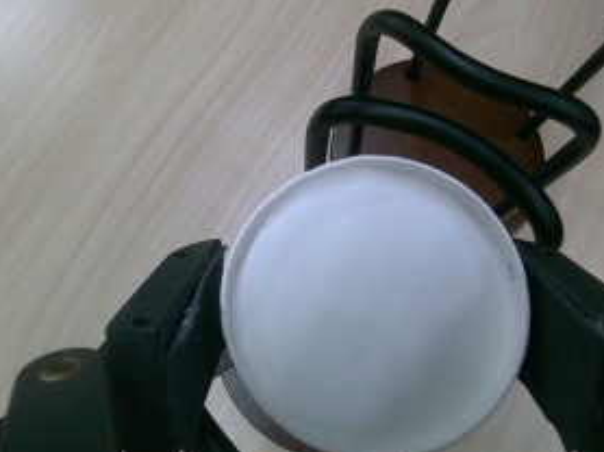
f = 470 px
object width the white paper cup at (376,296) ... 5 cm
